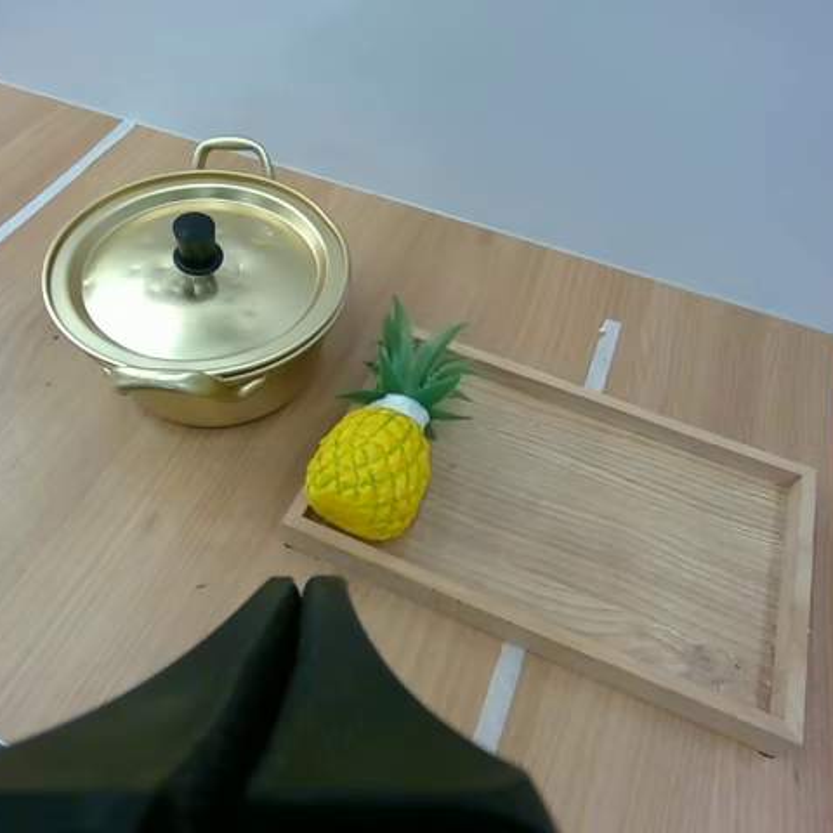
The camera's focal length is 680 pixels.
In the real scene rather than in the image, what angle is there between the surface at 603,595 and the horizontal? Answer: 0°.
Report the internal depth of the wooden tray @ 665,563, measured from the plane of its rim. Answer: 16mm.
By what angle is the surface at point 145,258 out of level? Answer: 7°.
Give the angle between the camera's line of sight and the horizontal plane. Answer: 53°.
